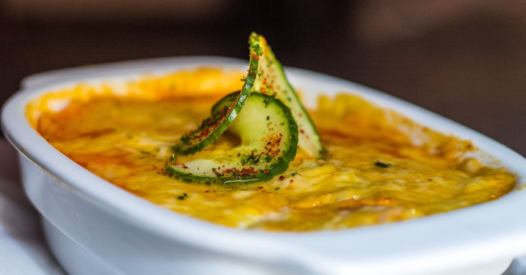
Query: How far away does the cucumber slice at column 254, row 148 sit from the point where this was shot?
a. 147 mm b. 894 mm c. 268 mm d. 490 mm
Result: c
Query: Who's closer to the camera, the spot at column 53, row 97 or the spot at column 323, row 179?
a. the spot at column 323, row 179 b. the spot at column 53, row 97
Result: a
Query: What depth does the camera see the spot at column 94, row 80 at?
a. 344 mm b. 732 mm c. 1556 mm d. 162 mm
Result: a
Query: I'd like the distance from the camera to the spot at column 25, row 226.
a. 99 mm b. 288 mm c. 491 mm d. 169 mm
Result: b
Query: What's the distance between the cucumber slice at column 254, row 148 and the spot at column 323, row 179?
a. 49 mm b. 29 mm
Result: b
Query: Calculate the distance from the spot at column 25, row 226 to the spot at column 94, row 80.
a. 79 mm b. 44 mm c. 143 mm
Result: a
